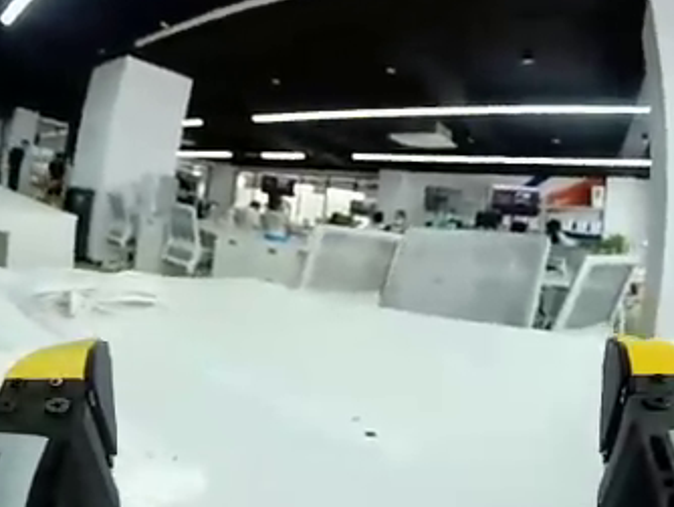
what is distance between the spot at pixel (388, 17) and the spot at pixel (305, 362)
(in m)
3.45

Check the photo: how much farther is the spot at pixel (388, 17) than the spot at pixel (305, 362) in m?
2.68

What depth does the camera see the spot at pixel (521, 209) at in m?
4.46

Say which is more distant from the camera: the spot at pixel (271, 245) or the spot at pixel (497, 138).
spot at pixel (497, 138)

